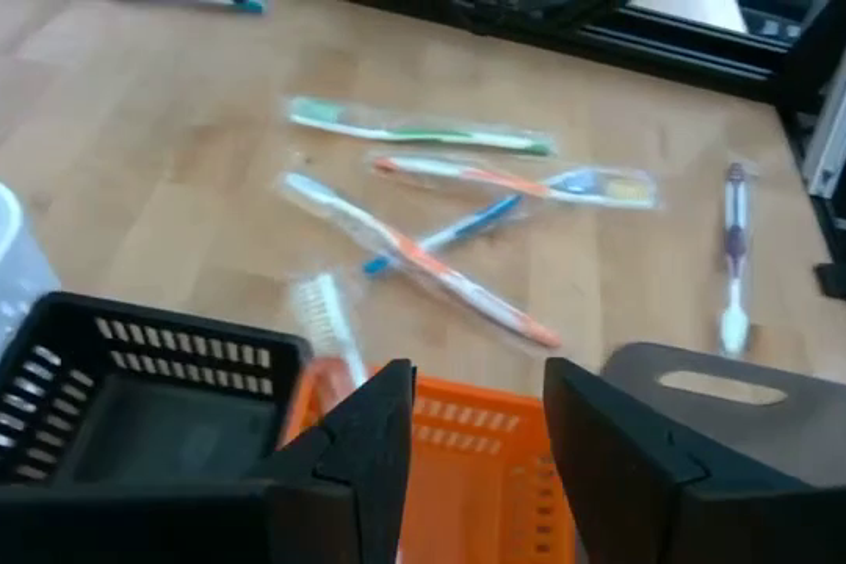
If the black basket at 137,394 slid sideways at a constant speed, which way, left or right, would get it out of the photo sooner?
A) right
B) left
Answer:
B) left
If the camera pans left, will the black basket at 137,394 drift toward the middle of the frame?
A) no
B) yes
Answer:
B) yes
